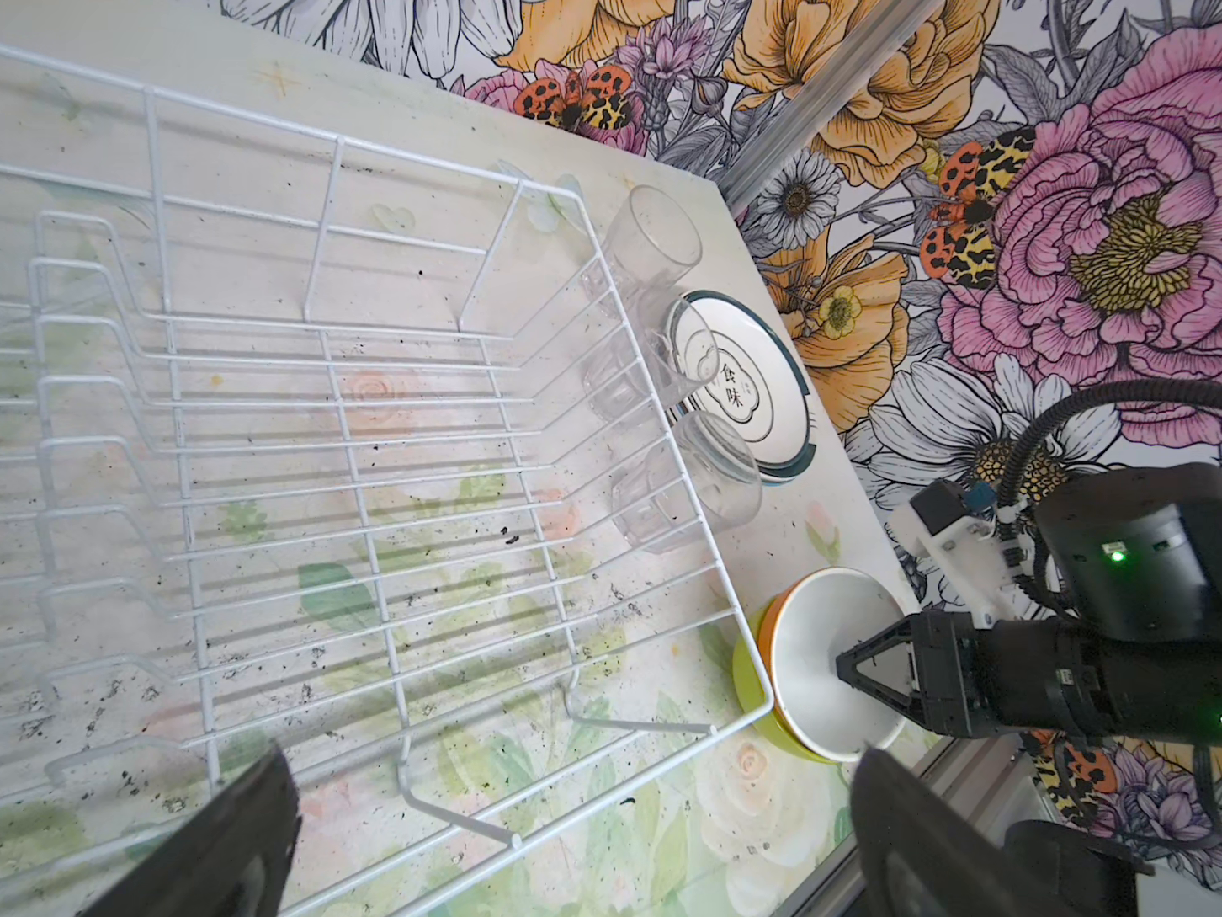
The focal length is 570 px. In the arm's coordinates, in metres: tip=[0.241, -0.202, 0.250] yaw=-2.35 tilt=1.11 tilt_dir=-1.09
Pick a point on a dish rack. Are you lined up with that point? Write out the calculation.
Dish rack: at (207, 456)
Going straight down, the gripper lands at: (302, 830)
Offset right in the picture ≈ -0.086 m
Offset up in the picture ≈ 0.164 m
Picture right, in the arm's axes = (cos(yaw), sin(yaw)) = (cos(-2.35), sin(-2.35)) = (-0.703, -0.711)
Picture up, in the arm's axes = (-sin(yaw), cos(yaw)) = (0.711, -0.703)
Move = offset right * picture right + offset up * picture up = -0.086 * (-0.703, -0.711) + 0.164 * (0.711, -0.703) = (0.177, -0.054) m
Target = tip + move = (0.241, -0.202) + (0.177, -0.054) = (0.418, -0.256) m
Distance to move = sqrt(0.177^2 + (-0.054)^2) = 0.185 m
Lined up (within 0.02 m)? 0.185 >= 0.02, so no
